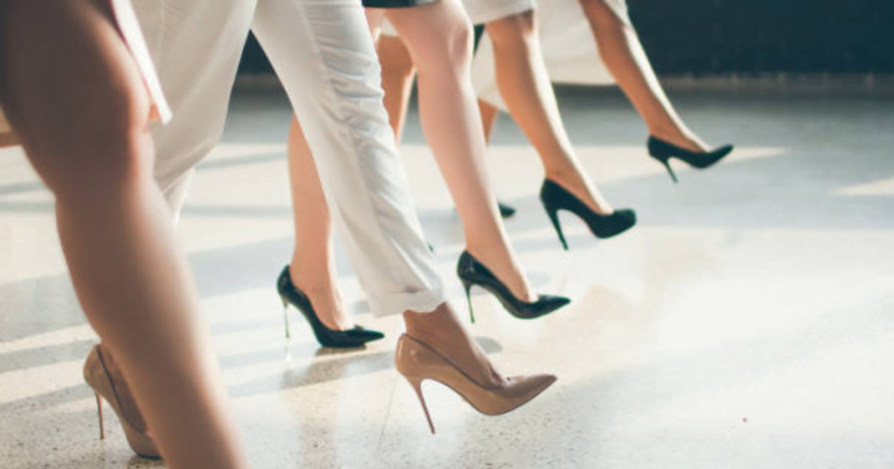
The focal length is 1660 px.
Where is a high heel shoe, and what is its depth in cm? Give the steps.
Location: (460, 381)
Opposite edges: (395, 361), (535, 397)
Size in pixels = √((535 - 395)² + (397 - 361)²) = 145 px
True size ≈ 21.2 cm
Distance from the camera = focal length · true size / size in pixels = 1660 · 21.2 / 145 = 242.7 cm
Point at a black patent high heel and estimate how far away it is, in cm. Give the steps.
Location: (501, 291)
Opposite edges: (456, 269), (552, 312)
Size in pixels = √((552 - 456)² + (312 - 269)²) = 105 px
True size ≈ 17.9 cm
Distance from the camera = focal length · true size / size in pixels = 1660 · 17.9 / 105 = 283.0 cm
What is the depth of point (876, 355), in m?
2.737
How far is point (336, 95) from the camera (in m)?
2.261
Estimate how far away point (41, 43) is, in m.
1.716
